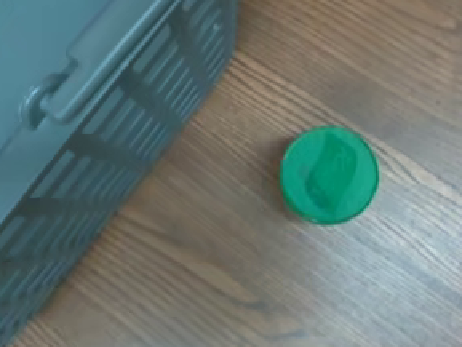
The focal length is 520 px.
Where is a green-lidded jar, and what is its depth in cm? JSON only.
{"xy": [330, 175], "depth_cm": 34.7}
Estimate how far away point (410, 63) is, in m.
0.439
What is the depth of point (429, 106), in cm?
43.1
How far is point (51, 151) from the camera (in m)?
0.189
